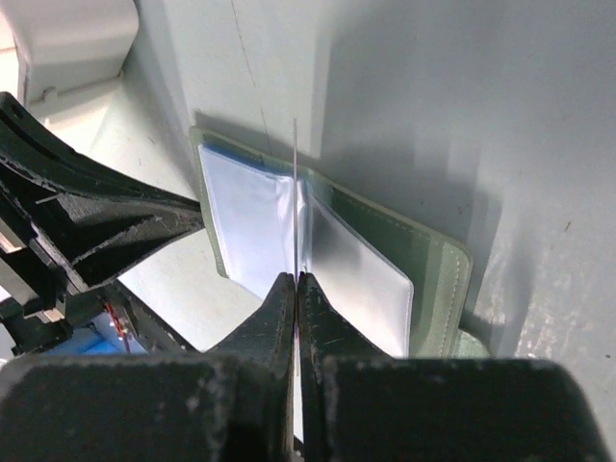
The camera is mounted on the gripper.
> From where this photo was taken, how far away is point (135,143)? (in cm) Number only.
29
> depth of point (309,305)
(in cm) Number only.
11
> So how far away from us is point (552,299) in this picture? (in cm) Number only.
13
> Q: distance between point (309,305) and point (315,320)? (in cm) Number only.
1
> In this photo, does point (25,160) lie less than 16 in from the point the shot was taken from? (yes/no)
yes
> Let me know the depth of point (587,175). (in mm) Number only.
104
